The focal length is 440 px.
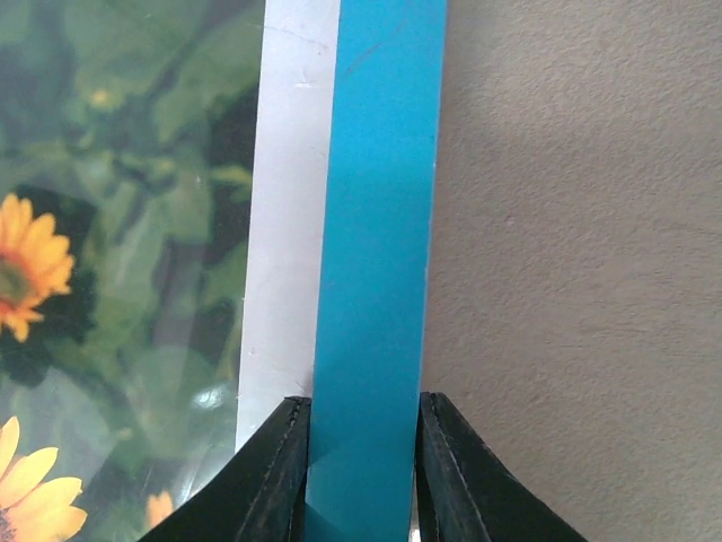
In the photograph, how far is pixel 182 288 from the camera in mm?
105

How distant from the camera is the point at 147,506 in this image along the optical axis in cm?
10.6

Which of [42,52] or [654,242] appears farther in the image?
[42,52]

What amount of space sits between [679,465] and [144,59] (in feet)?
0.50

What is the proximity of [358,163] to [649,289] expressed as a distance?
0.07m

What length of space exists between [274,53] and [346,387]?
77 millimetres

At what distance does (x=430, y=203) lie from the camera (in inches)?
3.05

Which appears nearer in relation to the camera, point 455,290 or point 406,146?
point 406,146

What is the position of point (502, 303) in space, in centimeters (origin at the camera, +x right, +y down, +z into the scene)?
(3.1, 0.8, 9.7)

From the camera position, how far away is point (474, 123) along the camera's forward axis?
0.323 ft

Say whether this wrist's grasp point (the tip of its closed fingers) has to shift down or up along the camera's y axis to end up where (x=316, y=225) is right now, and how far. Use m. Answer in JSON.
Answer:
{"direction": "up", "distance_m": 0.043}

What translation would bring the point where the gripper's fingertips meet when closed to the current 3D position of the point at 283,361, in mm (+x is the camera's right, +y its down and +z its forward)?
(-18, -12, 5)

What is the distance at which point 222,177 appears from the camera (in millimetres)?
104

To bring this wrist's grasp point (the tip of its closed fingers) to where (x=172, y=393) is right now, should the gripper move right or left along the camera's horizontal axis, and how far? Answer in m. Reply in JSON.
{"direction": "left", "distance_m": 0.046}

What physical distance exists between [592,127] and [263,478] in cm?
9.3

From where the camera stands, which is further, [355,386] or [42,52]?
[42,52]

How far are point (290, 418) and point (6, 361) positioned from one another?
9.0 cm

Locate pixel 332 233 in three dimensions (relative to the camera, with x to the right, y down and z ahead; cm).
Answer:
(-0.5, -0.6, 7.9)

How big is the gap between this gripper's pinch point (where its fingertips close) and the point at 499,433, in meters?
0.03

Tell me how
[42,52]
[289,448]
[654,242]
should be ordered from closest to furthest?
1. [289,448]
2. [654,242]
3. [42,52]

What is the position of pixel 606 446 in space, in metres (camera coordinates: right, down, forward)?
(0.052, 0.038, 0.093)

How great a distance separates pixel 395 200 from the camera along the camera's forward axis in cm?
7.8

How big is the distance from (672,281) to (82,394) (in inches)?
5.45

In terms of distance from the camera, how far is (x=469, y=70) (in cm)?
9.9

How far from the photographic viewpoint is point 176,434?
0.10 meters

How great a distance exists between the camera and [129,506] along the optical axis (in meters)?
0.11

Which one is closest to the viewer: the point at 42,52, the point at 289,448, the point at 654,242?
the point at 289,448
